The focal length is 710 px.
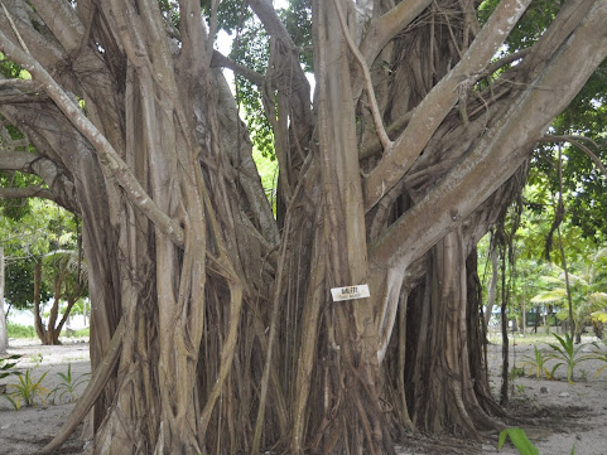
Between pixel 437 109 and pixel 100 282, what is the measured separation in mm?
2121

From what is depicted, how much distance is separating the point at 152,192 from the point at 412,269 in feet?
5.89

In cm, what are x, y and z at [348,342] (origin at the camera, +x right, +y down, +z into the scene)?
(23, 58, 361)

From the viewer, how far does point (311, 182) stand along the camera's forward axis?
3.98m

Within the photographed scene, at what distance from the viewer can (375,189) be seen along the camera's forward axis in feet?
12.3

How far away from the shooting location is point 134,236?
3726 millimetres

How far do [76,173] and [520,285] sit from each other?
19777 millimetres

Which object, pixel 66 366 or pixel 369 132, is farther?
pixel 66 366

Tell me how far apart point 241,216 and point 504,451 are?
6.66 ft

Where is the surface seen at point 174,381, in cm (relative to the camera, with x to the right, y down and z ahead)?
(-63, 75, 345)

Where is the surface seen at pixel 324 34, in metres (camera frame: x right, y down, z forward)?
(0.12, -1.05, 3.85)

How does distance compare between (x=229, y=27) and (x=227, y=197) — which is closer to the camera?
(x=227, y=197)

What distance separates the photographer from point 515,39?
235 inches

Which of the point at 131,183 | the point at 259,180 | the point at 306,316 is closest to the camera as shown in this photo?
the point at 131,183

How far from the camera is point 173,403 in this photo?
11.3 feet

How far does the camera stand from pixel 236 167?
15.0 ft

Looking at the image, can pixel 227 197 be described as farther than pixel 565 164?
No

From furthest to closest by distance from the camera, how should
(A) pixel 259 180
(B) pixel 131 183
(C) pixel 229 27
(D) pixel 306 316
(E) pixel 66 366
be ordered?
(E) pixel 66 366, (C) pixel 229 27, (A) pixel 259 180, (D) pixel 306 316, (B) pixel 131 183

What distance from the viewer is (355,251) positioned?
3648 mm

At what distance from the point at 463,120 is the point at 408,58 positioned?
3.29ft

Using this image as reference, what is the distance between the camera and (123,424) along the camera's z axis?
3555mm

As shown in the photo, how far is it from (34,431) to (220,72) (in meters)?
2.82

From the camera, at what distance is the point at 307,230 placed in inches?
160
